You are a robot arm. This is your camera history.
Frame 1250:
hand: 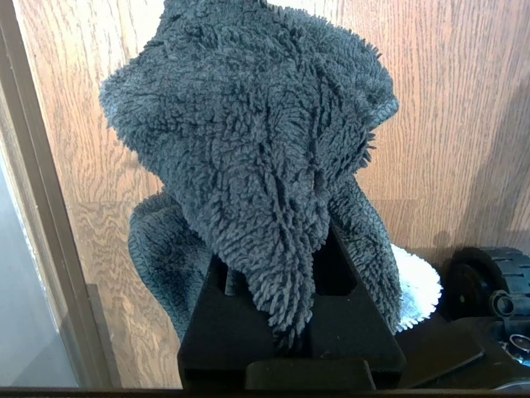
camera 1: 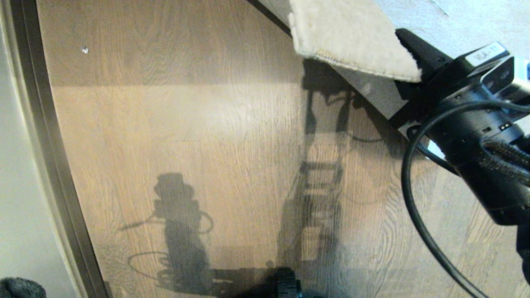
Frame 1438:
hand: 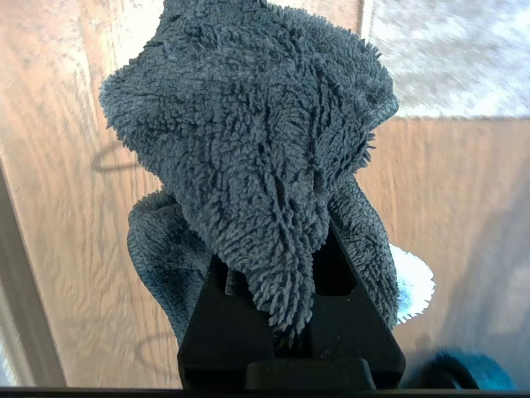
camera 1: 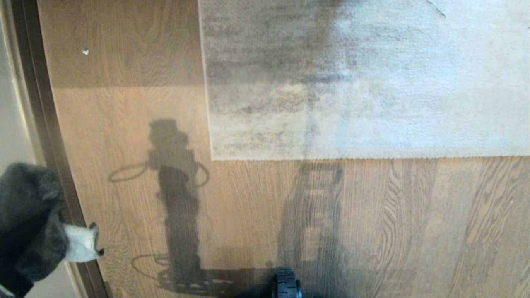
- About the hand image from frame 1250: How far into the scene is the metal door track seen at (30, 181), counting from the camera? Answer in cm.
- ~41.5 centimeters.
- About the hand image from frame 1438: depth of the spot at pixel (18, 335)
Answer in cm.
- ~41.4 centimeters.
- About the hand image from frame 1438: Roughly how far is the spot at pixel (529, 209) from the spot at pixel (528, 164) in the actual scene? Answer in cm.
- ~6.5 centimeters.
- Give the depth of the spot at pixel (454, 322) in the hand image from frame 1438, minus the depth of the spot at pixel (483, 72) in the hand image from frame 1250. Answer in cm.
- 10.1 centimeters.
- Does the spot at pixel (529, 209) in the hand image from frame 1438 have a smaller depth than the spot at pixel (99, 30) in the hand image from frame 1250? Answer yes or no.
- No.
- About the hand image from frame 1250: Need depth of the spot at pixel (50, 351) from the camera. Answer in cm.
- ~48.3 centimeters.
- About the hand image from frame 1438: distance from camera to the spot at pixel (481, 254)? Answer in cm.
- ~51.4 centimeters.
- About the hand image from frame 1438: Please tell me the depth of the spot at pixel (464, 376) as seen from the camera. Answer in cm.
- ~50.2 centimeters.
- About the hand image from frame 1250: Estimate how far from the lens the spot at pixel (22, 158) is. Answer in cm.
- ~40.1 centimeters.
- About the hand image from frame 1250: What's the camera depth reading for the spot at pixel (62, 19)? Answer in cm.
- ~39.5 centimeters.
